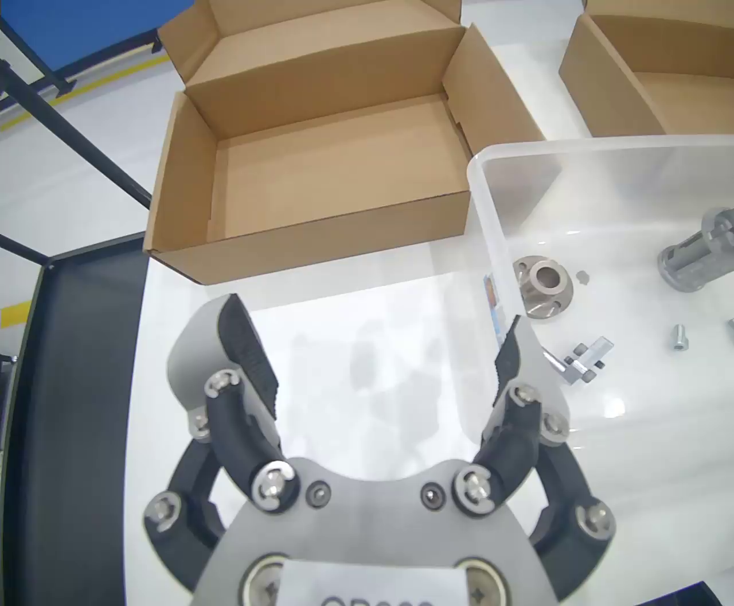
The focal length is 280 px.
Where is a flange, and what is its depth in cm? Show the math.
Location: (542, 283)
Edges: (537, 256), (554, 316)
Apparent size = √((554 - 537)² + (316 - 256)²) = 62 px
Actual size ≈ 5.3 cm
Distance from the camera = focal length × actual size / apparent size = 280 × 5.3 / 62 = 23.9 cm
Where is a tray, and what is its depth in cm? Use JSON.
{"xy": [487, 189], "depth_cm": 16.7}
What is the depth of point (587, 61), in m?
0.26
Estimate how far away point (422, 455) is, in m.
0.21
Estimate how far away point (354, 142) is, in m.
0.32
